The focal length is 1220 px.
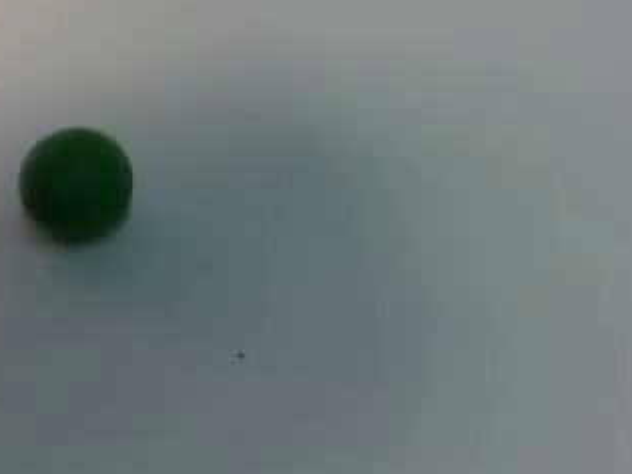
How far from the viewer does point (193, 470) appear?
431mm

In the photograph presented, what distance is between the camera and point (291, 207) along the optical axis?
1.671 ft

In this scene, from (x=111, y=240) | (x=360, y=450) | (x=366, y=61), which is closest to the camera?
(x=360, y=450)

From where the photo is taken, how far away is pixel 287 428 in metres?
0.44

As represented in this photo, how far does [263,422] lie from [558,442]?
10.5cm

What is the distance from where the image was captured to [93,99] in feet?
1.81

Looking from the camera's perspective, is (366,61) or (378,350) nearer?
(378,350)

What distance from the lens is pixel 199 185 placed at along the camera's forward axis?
0.52 meters

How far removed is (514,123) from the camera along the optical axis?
0.54 metres

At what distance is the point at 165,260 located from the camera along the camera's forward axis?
492 mm

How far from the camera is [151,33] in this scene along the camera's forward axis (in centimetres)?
58.0

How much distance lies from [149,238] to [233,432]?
9.9cm

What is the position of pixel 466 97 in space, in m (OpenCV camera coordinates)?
(0.068, -0.063, 0.552)

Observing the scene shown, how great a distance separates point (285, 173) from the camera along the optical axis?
1.712 ft

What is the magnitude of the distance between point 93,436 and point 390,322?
0.12m

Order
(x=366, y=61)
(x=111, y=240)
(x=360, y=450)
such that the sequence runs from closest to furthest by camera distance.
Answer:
(x=360, y=450), (x=111, y=240), (x=366, y=61)

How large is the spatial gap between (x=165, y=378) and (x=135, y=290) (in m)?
0.04

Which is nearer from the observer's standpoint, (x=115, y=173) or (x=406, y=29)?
(x=115, y=173)

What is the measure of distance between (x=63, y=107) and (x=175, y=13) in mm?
79

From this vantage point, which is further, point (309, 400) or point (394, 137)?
point (394, 137)

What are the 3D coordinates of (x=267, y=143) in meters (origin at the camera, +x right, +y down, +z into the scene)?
(-0.021, -0.041, 0.534)

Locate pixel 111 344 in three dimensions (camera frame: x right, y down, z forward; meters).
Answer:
(-0.077, 0.041, 0.465)

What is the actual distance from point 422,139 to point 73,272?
0.16m
